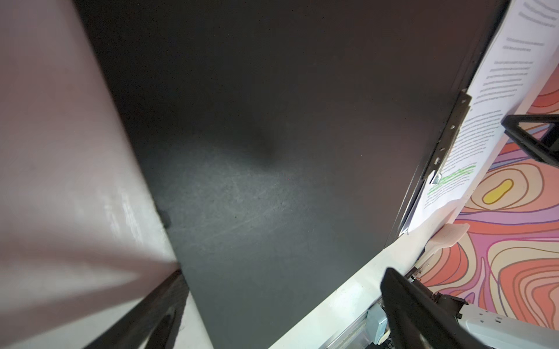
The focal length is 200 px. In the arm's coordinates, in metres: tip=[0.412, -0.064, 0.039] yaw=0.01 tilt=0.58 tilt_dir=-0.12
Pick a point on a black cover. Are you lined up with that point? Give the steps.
Black cover: pixel (272, 121)
Going straight down, the gripper lands at: (254, 245)
Offset right in the picture ≈ 0.012 m
Offset up in the picture ≈ 0.066 m
Picture right, in the arm's axes = (cos(yaw), sin(yaw)) = (cos(0.01), sin(0.01)) = (1.000, 0.010)
Picture up, in the arm's axes = (-sin(yaw), cos(yaw)) = (-0.010, 1.000)
Move = offset right × picture right + offset up × picture up = 0.012 × (1.000, 0.010) + 0.066 × (-0.010, 1.000) = (0.011, 0.066) m
New position = tip + move = (0.412, -0.064) + (0.011, 0.066) = (0.423, 0.002) m
Length of the move = √(0.011² + 0.066²) = 0.067 m
Lined up (within 0.02 m)? 0.067 ≥ 0.02, so no
